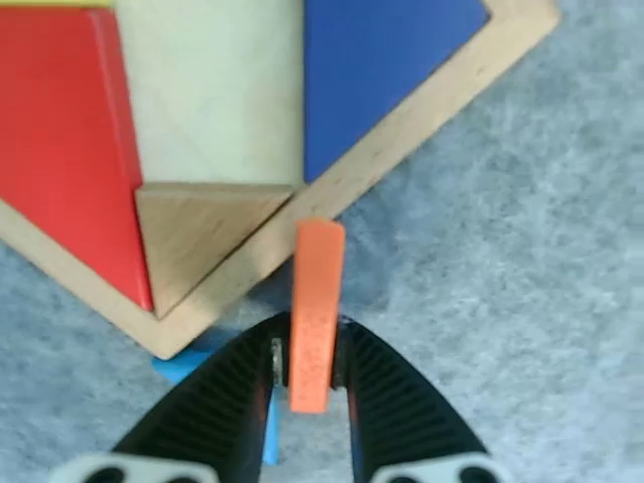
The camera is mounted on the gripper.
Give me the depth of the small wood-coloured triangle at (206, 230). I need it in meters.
0.105 m.

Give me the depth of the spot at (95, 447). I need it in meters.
0.147 m.

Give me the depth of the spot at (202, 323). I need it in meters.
0.116 m.

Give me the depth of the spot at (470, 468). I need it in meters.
0.075 m.

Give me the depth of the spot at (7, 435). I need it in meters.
0.146 m.

